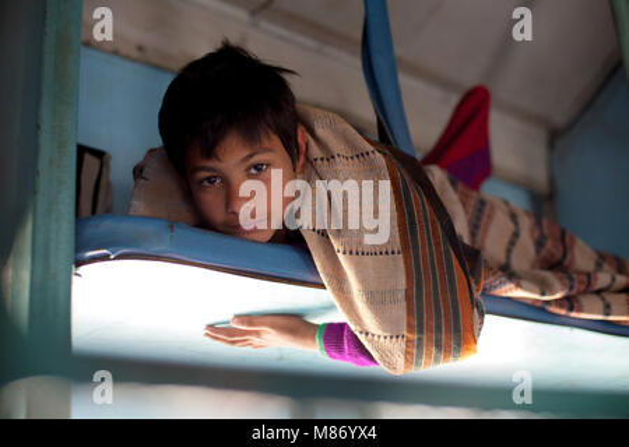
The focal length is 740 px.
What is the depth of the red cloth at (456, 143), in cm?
137.9
